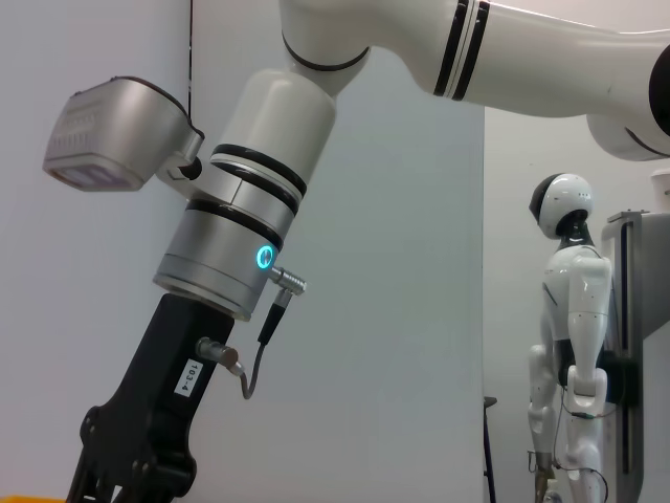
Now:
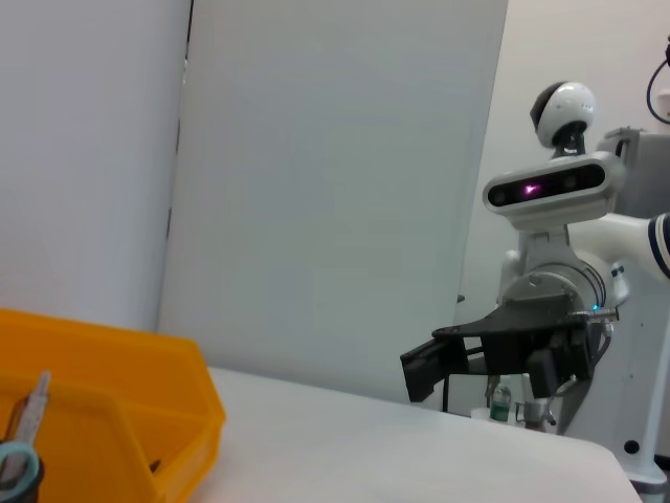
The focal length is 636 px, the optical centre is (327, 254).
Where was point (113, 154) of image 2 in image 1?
[122, 317]
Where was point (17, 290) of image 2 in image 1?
[32, 472]
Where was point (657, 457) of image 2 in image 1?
out of view
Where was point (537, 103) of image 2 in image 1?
[534, 197]
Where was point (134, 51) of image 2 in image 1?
[136, 217]
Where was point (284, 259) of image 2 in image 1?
[300, 396]
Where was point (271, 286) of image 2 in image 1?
[291, 426]
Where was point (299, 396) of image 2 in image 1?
out of view
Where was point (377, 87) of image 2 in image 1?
[371, 218]
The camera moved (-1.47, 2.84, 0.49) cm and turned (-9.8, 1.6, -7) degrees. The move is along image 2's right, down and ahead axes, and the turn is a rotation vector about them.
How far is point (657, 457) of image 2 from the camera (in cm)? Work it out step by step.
Same point in image 1: out of view, so can't triangulate
Depth by eye ≈ 269.5 cm
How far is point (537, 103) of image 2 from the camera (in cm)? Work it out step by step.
Same point in image 1: (534, 197)
Lens distortion: small
Without the rotation = (534, 197) rotated by (9.8, -1.6, 7) degrees = (532, 111)
Shift in y = 111 - 103 = 8 px, too small to triangulate
Depth by eye ≈ 205.7 cm
